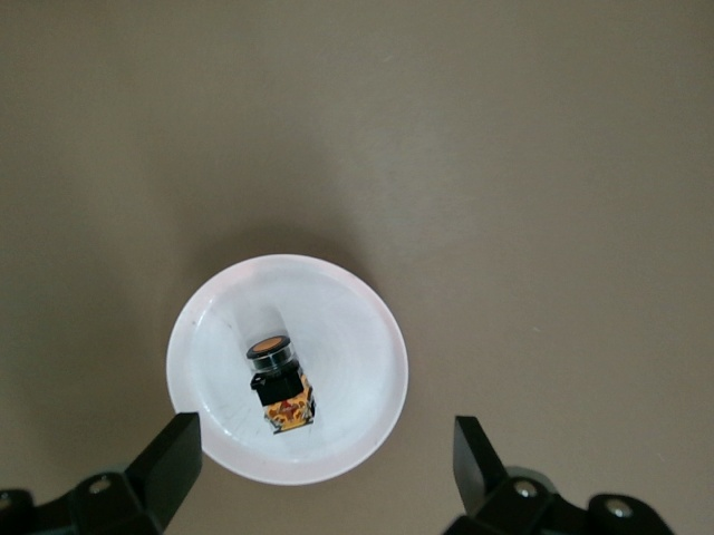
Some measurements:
Query: From this vantage point, how far off is the surface at column 235, row 352?
Result: 33.7 cm
Query: I'd like to know which is nearer the camera: the surface at column 339, row 490 or the surface at column 546, row 505.
Result: The surface at column 546, row 505
Query: Using depth, how far is the surface at column 598, row 392 from the surface at column 687, row 183?
Result: 17.9 cm
Query: depth of the surface at column 154, row 303
Result: 33.7 cm
